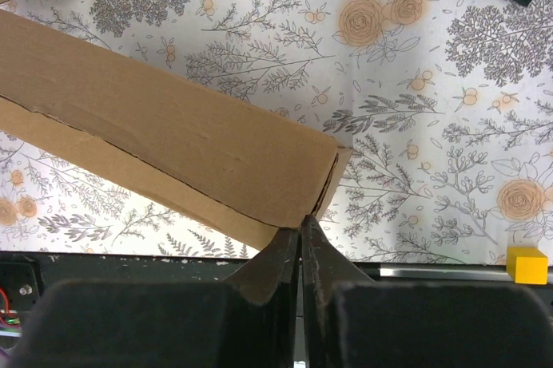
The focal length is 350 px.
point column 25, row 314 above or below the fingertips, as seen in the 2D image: Below.
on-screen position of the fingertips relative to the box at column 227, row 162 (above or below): Below.
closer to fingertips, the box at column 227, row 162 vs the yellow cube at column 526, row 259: The box.
